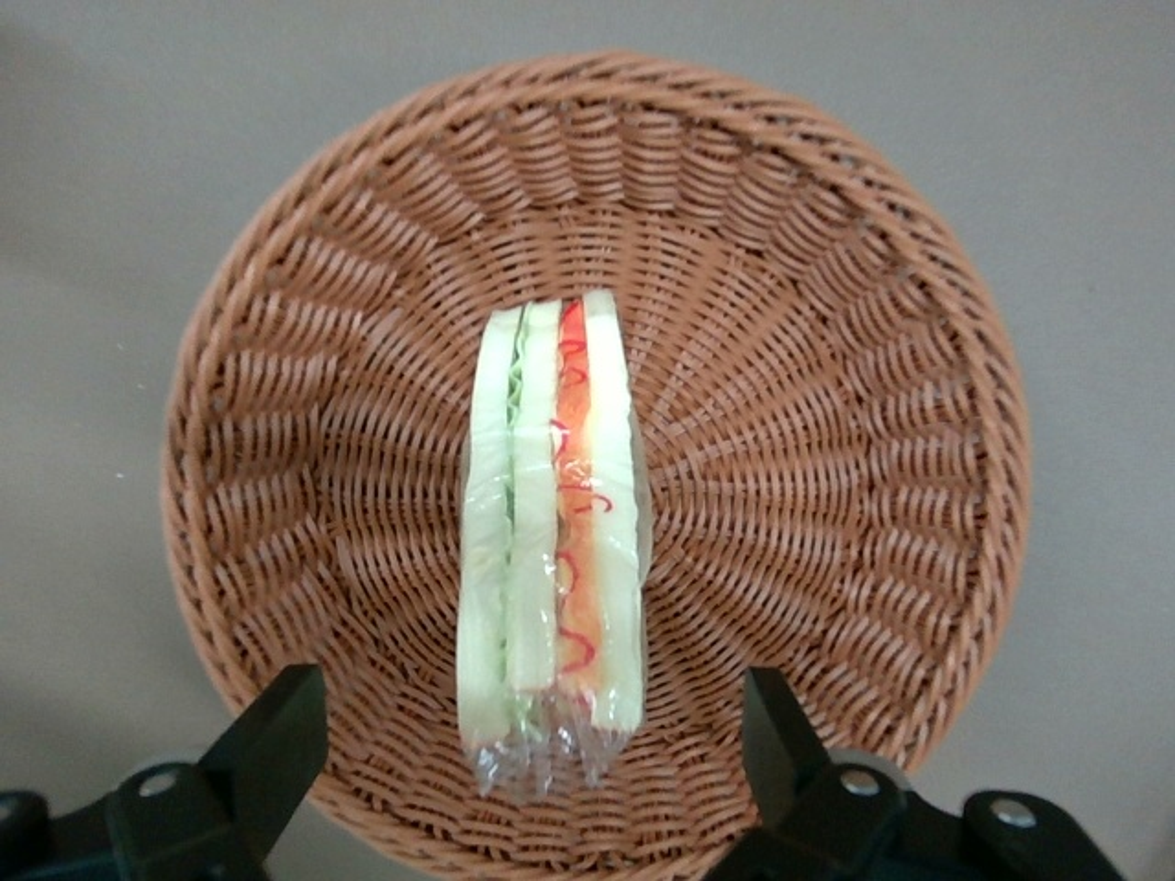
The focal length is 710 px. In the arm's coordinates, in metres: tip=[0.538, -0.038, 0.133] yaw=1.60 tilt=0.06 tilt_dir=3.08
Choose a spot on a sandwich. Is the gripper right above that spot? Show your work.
Sandwich: at (553, 553)
Spot straight below the gripper: (542, 656)
Error right in the image ≈ 0.002 m
Error up in the image ≈ 0.023 m
Image right, in the arm's axes = (cos(yaw), sin(yaw)) = (cos(1.60), sin(1.60)) = (-0.029, 1.000)
Image up, in the arm's axes = (-sin(yaw), cos(yaw)) = (-1.000, -0.029)
Move = error right × image right + error up × image up = 0.002 × (-0.029, 1.000) + 0.023 × (-1.000, -0.029) = (-0.023, 0.001) m
New position = tip + move = (0.538, -0.038) + (-0.023, 0.001) = (0.515, -0.037) m
Length of the move = √((-0.023)² + 0.001²) = 0.023 m
Lined up (within 0.02 m)? 0.023 ≥ 0.02, so no
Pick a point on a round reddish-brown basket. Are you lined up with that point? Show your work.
Round reddish-brown basket: at (827, 461)
Spot straight below the gripper: (542, 656)
Error right in the image ≈ 0.105 m
Error up in the image ≈ 0.035 m
Image right, in the arm's axes = (cos(yaw), sin(yaw)) = (cos(1.60), sin(1.60)) = (-0.029, 1.000)
Image up, in the arm's axes = (-sin(yaw), cos(yaw)) = (-1.000, -0.029)
Move = error right × image right + error up × image up = 0.105 × (-0.029, 1.000) + 0.035 × (-1.000, -0.029) = (-0.038, 0.104) m
New position = tip + move = (0.538, -0.038) + (-0.038, 0.104) = (0.500, 0.066) m
Length of the move = √((-0.038)² + 0.104²) = 0.111 m
Lined up (within 0.02 m)? 0.111 ≥ 0.02, so no
